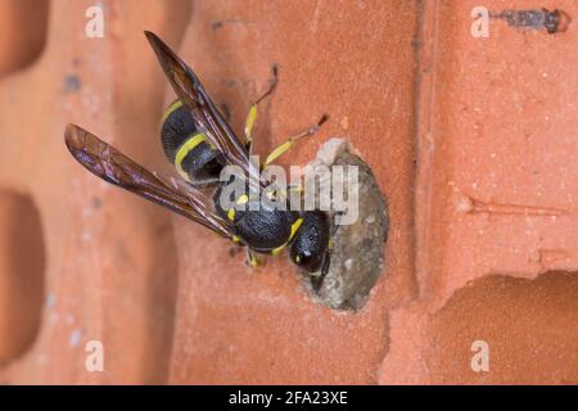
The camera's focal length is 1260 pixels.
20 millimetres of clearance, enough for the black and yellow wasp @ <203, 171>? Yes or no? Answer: yes
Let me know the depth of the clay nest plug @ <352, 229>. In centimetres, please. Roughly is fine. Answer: 6 centimetres
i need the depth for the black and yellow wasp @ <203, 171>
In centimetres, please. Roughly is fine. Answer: 6 centimetres
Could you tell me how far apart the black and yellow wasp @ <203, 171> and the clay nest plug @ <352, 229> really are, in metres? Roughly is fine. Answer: 0.01 metres
